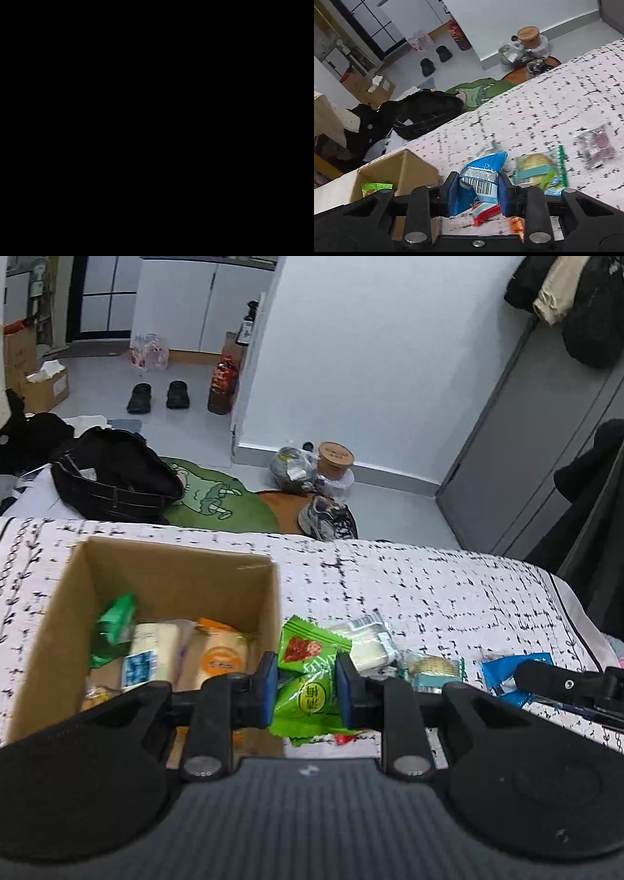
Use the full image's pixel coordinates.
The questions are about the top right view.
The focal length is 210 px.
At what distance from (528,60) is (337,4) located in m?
2.846

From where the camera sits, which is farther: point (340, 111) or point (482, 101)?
point (482, 101)

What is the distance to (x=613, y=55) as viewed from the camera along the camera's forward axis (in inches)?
12.15

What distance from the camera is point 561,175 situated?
25.5 centimetres

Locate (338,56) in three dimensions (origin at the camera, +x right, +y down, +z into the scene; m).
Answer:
(-1.759, -0.922, 2.327)

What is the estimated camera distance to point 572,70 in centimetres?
34.8

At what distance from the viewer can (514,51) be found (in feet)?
3.687

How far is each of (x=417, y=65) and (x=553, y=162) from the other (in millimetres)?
2025

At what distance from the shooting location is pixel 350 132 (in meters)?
1.192

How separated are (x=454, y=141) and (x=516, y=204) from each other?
329mm

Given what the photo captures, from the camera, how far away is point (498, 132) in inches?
14.45

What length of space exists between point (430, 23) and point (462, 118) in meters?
2.175

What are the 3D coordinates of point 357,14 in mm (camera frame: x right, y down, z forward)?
(-1624, -1596, 2425)

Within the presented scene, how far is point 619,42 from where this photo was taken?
0.327m

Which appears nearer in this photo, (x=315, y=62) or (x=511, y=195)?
(x=511, y=195)

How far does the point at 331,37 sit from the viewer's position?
7.925 feet

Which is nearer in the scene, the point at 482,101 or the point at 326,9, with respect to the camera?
the point at 482,101

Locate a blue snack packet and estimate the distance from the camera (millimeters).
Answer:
[481, 183], 128 millimeters
